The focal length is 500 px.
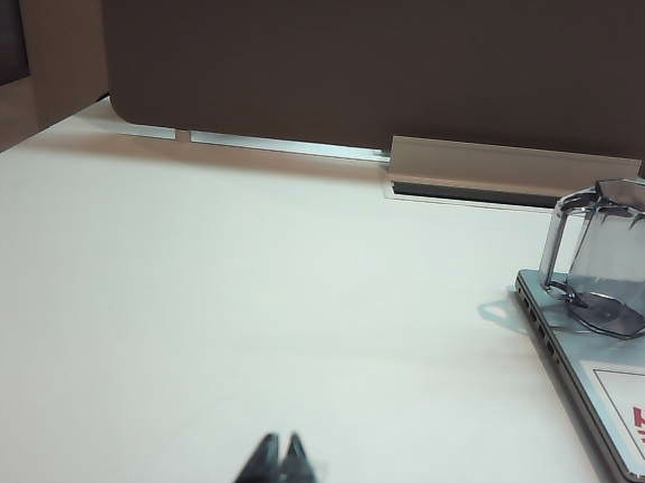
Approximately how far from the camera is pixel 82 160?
26.48 inches

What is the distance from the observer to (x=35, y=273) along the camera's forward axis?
0.43 metres

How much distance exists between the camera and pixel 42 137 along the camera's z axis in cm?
73.8

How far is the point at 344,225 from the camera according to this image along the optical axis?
1.859 ft

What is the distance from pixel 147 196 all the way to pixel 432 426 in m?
0.42

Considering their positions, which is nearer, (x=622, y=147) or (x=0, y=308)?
(x=0, y=308)

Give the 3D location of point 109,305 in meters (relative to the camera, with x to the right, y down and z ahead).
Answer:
(-0.165, 0.049, 0.397)

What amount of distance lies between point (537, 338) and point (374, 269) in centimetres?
15.6

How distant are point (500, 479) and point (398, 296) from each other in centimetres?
18.6

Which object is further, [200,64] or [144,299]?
[200,64]

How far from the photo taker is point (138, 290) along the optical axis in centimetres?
41.8

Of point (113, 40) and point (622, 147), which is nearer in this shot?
point (113, 40)

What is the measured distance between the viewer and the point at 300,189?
65.3 cm

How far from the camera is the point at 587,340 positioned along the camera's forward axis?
0.38 meters

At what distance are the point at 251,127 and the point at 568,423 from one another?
58.9 cm

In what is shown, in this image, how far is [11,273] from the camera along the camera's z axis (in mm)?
423

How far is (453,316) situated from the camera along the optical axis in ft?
1.40

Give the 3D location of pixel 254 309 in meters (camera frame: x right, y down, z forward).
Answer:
(-0.054, 0.055, 0.409)

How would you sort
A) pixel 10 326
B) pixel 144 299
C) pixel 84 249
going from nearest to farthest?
pixel 10 326 < pixel 144 299 < pixel 84 249

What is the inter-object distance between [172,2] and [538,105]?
1.724 feet

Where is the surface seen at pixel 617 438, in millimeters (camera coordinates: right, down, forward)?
(172, 115, 292)

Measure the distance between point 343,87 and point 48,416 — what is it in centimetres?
57.1

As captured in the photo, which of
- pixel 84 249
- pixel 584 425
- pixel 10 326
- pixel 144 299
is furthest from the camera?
pixel 84 249
